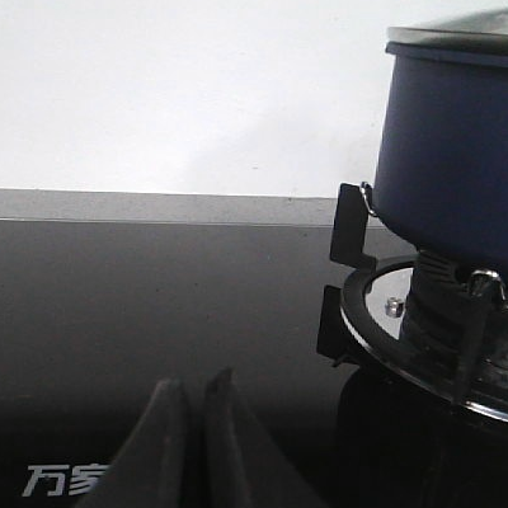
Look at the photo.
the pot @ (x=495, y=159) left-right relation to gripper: Right.
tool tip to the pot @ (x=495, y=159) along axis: 5 inches.
